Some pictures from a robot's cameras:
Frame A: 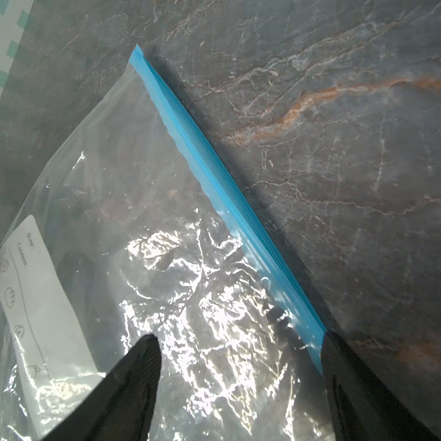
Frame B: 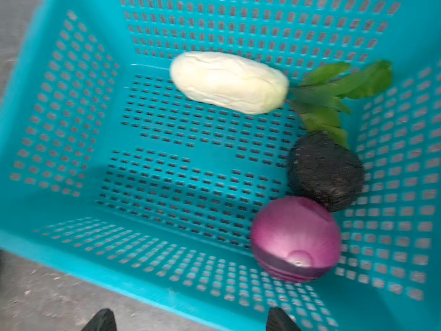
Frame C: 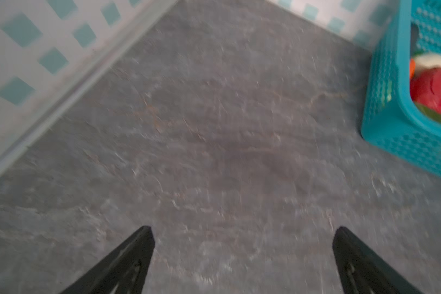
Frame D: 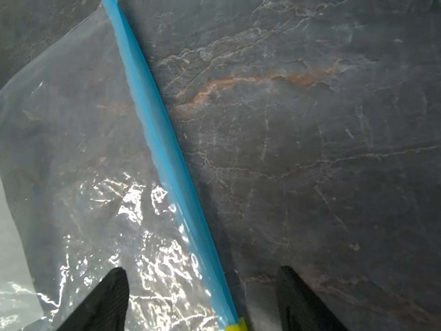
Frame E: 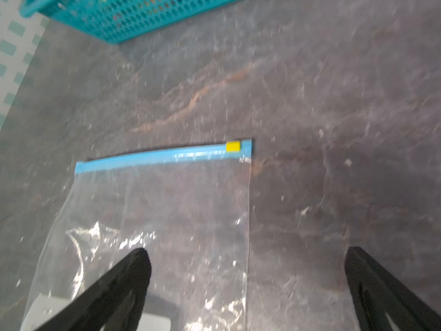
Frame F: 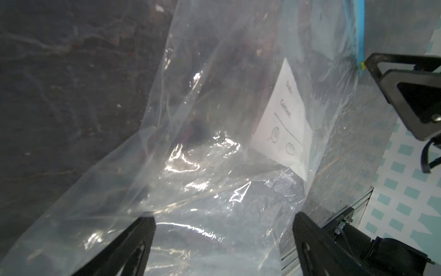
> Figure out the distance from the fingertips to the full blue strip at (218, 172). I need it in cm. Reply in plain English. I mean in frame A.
About 8.9 cm.
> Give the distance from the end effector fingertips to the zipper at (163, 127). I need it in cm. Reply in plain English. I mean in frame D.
It measures 9.3 cm.
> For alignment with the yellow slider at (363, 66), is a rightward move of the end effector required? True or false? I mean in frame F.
true
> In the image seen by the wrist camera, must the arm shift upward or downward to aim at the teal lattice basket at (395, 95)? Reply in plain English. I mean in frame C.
It's up.
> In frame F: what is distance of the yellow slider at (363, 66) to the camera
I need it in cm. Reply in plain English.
Close to 23.8 cm.
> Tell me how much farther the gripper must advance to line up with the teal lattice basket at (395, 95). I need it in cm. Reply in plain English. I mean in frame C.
Something like 12.1 cm.
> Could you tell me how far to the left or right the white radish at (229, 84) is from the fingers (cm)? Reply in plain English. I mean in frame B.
About 4.2 cm to the right.
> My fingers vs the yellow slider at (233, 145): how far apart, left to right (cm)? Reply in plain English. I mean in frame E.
My estimate is 1.2 cm to the left.
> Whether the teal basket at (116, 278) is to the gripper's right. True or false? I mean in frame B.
false
